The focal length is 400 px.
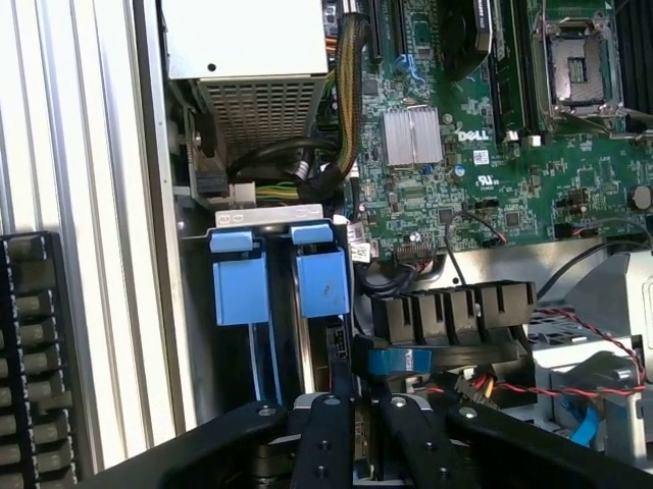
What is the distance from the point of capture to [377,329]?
260mm

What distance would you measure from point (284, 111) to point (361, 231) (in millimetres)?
85

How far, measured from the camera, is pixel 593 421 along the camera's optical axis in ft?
0.66

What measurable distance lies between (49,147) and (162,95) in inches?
8.61

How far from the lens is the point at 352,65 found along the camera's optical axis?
9.08 inches

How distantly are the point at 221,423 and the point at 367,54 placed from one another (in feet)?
0.99

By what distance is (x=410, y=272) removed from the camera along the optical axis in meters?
0.31

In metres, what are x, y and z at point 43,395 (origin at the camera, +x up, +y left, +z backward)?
(-0.100, 0.192, -0.270)

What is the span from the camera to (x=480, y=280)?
0.34 meters

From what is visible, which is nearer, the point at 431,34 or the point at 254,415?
the point at 254,415

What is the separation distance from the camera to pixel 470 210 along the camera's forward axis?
0.33 m

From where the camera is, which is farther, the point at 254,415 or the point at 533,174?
the point at 533,174

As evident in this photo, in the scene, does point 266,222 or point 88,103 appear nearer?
point 266,222

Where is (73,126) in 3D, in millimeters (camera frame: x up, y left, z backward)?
(95, 196, -308)

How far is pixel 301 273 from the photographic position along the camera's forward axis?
17.0 centimetres

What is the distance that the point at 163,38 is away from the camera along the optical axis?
0.508ft

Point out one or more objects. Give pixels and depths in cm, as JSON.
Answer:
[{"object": "green motherboard", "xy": [489, 152], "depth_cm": 33.0}]

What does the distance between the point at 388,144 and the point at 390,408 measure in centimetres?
24.0
